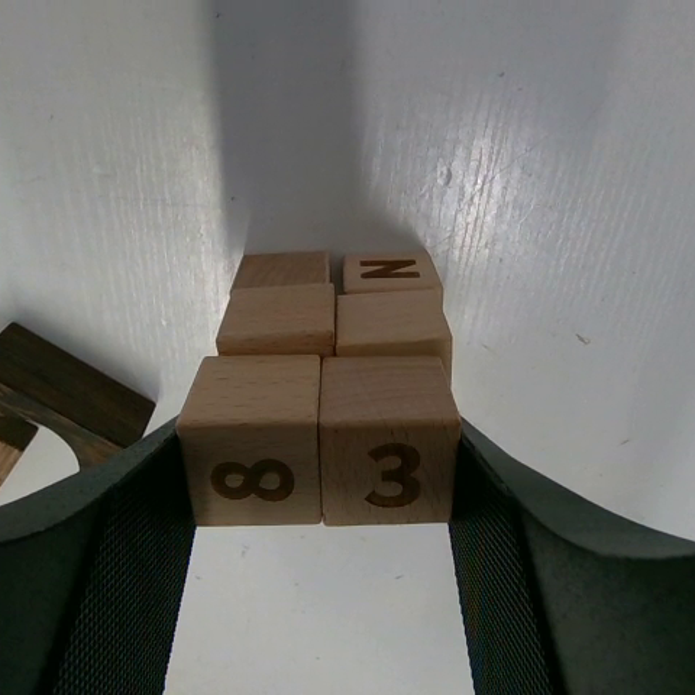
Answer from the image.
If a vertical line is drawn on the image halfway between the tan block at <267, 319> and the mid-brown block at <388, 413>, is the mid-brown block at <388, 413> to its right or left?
right

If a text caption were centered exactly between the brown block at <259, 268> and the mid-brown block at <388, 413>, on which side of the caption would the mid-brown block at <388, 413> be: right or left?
right

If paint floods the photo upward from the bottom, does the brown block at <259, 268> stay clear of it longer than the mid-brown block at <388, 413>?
yes

